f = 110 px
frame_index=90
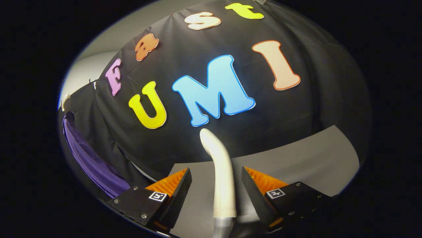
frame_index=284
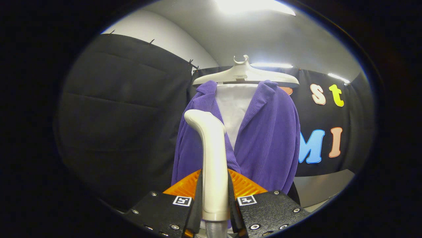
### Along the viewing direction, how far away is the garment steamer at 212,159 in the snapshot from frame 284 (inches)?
4.8 in

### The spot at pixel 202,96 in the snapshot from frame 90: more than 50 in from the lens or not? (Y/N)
N

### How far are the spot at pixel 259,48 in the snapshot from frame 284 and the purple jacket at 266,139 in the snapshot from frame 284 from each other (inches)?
111.3 in

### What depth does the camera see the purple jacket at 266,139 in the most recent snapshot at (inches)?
8.7 in

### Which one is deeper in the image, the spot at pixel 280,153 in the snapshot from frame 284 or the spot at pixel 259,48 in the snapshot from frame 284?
The spot at pixel 259,48 in the snapshot from frame 284

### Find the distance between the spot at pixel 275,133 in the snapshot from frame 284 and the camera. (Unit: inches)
8.8 in

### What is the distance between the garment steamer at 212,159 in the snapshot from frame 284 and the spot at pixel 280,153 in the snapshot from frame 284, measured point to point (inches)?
7.1 in

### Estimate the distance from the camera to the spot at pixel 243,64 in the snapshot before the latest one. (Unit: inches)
15.7 in

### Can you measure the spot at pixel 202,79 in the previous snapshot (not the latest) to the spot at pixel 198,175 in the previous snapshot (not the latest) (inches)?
18.0 in

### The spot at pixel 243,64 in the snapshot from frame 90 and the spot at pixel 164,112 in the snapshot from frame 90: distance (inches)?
20.3 in

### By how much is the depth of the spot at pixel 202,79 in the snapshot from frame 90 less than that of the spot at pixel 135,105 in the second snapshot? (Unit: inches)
4.6 in

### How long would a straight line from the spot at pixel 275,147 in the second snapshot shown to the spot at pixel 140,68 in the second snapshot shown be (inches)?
39.2 in

